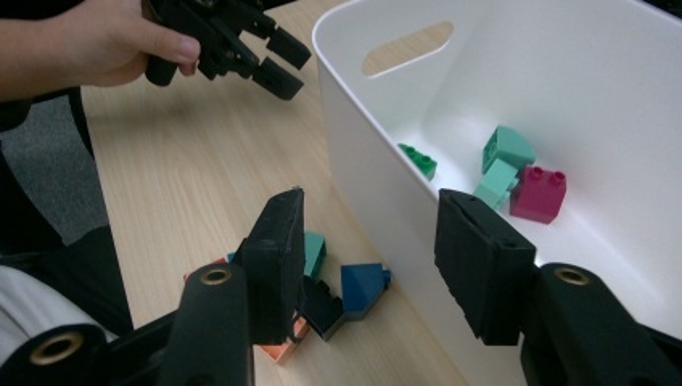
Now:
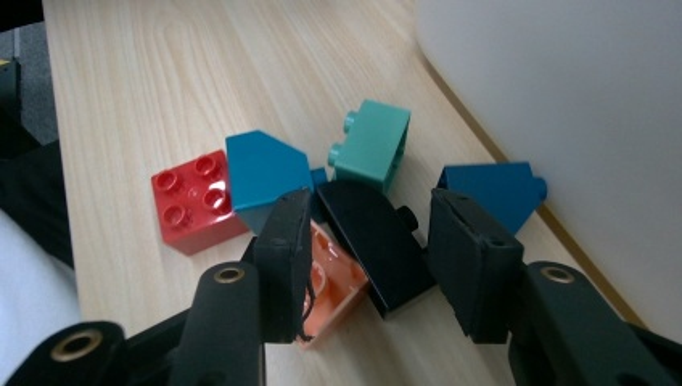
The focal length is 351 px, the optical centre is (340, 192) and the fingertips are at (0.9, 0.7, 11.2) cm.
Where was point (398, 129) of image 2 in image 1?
[318, 246]
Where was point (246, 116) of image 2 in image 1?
[235, 231]
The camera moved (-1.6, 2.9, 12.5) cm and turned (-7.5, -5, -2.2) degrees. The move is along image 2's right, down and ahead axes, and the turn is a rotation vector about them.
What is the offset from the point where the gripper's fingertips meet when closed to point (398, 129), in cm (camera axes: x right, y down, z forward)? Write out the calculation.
Same point in image 1: (318, 246)
Lens distortion: small
Corrected for the turn = (318, 246) rotated by (7.5, 5, 2.2) degrees = (348, 199)
Parallax in y = 199 − 129 = 70 px
Pixels from centre = 199 − 192 = 7 px
Depth = (focal length × move down − pixels from centre × move ahead) / parallax = (351 × 2.9 − 7 × 12.5) / 70 = (1017.9 − 87.5) / 70 = 930.4 / 70 = 13.3 cm
Right of the camera = (x − centre x) × depth / focal length = (398 − 340) × 13.3 / 351 = 2.2 cm
Down from the camera = (y − centre y) × depth / focal length = (129 − 192) × 13.3 / 351 = -2.4 cm
From the fingertips = (right, down, depth) − fingertips = (2.2, -2.4, 13.3) − (0.9, 0.7, 11.2) = (1.3, -3.1, 2.1) cm
Would the fingertips close on that exact spot? no
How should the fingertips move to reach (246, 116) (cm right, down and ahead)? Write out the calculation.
Same point in image 1: (235, 231)
Lens distortion: small
Corrected for the turn = (235, 231) rotated by (7.5, 5, 2.2) degrees = (268, 181)
Parallax in y = 181 − 116 = 65 px
Pixels from centre = 181 − 192 = -11 px
Depth = (focal length × move down − pixels from centre × move ahead) / parallax = (351 × 2.9 − (-11) × 12.5) / 65 = (1017.9 − (-137.5)) / 65 = 1155.4 / 65 = 17.8 cm
Right of the camera = (x − centre x) × depth / focal length = (246 − 340) × 17.8 / 351 = -4.8 cm
Down from the camera = (y − centre y) × depth / focal length = (116 − 192) × 17.8 / 351 = -3.9 cm
From the fingertips = (right, down, depth) − fingertips = (-4.8, -3.9, 17.8) − (0.9, 0.7, 11.2) = (-5.7, -4.6, 6.6) cm
Would the fingertips close on that exact spot? no
